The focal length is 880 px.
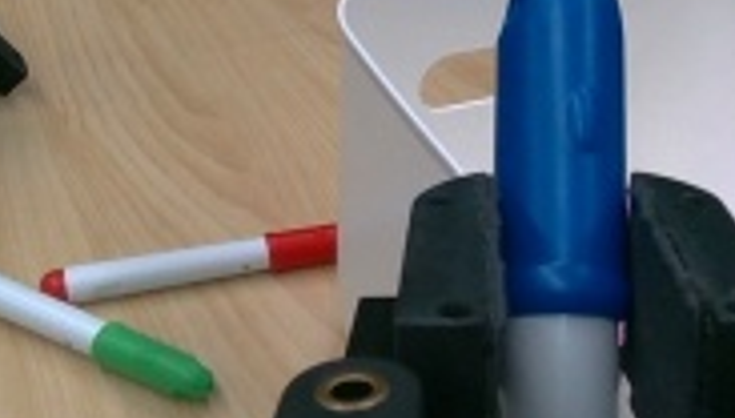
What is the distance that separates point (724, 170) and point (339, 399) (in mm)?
331

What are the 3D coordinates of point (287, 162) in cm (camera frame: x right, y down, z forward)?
(-3.9, -2.4, 45.6)

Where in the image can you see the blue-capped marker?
(564,130)

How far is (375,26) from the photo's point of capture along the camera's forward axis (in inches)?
11.86

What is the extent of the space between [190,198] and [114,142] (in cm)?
6.0

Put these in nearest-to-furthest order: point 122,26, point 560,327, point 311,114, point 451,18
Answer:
point 560,327, point 451,18, point 311,114, point 122,26

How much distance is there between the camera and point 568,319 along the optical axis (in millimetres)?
93

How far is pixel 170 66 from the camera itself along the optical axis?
20.35 inches

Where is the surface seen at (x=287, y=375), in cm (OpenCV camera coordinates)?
(-3.0, 6.5, 35.2)

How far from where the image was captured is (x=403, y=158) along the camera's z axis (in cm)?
24.6

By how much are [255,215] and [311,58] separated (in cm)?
14.6

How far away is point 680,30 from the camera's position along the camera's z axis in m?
0.36

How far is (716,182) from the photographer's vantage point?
366 millimetres

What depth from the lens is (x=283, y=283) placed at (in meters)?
0.39

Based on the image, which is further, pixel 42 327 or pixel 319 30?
pixel 319 30

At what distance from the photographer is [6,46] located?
1.532 feet

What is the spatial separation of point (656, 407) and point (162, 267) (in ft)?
1.02

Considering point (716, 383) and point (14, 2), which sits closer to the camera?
point (716, 383)
